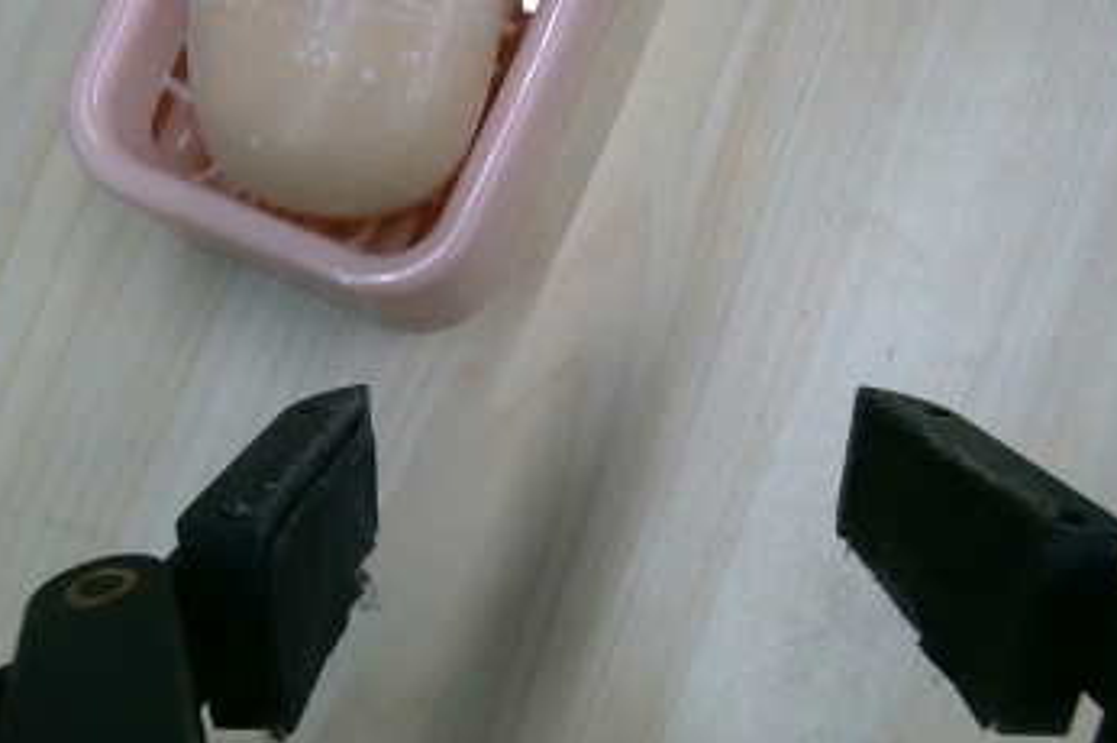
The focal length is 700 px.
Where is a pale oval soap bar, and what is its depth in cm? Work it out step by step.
Pixel: (340, 88)
Opposite edges: (195, 109), (482, 109)
Size in pixels = 482 - 195 = 287 px
Real size ~ 5.2 cm
Distance = focal length * real size / size in pixels = 700 * 5.2 / 287 = 12.7 cm
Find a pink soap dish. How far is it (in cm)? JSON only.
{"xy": [414, 279], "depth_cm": 12.9}
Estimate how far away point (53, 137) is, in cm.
16.5
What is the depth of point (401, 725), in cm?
15.6
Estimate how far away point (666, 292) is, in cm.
16.0
